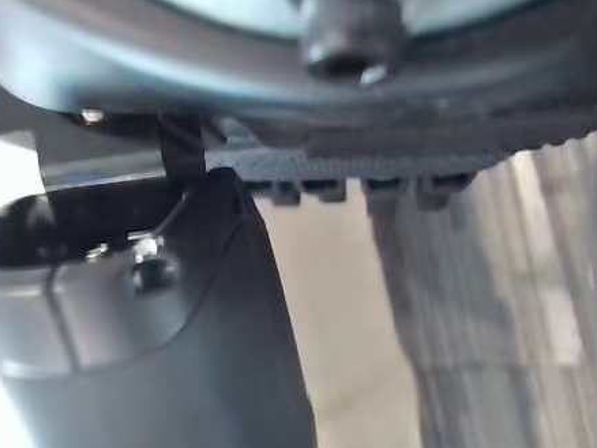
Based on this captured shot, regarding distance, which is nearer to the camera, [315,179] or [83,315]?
[83,315]

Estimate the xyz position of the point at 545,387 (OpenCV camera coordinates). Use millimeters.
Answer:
(404, 267, 643)

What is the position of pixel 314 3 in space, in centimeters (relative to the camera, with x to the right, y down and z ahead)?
(0.2, -2.3, 4.4)

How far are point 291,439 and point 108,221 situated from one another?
1.97 inches

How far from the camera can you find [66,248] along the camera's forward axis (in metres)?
0.06

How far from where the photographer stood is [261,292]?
0.07m

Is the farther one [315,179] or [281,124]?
[315,179]

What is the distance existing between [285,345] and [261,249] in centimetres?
1.9

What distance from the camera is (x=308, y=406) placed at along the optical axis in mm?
88

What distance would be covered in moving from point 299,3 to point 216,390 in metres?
0.05

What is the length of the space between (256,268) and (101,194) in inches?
1.03

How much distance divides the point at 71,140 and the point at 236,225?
2.6 centimetres

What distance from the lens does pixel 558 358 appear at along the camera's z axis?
631mm

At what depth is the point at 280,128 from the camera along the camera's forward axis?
0.209 ft

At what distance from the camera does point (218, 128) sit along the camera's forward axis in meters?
0.07

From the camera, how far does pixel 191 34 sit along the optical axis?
49 millimetres

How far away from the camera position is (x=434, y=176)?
0.09 m

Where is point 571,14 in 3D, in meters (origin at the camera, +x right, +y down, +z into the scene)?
(0.031, -0.024, 0.047)

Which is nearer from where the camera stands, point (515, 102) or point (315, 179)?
point (515, 102)

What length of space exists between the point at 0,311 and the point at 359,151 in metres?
0.06

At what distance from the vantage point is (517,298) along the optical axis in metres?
0.63
